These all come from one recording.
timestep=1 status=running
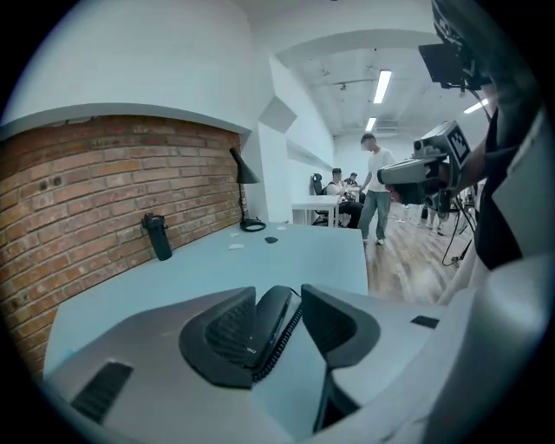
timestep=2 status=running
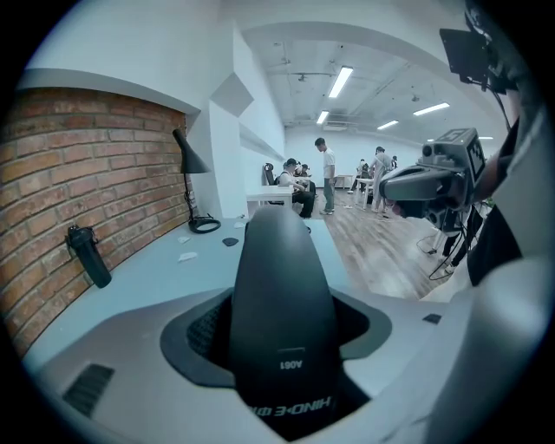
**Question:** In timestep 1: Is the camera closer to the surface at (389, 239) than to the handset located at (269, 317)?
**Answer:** Nope

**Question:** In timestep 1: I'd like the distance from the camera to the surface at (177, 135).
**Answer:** Approximately 51.0 cm

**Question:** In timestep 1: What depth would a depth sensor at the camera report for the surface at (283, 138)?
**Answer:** Approximately 107.7 cm

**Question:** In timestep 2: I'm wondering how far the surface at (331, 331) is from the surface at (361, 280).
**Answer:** Approximately 145.9 cm

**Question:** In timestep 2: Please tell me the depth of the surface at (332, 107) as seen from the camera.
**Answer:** Approximately 369.0 cm

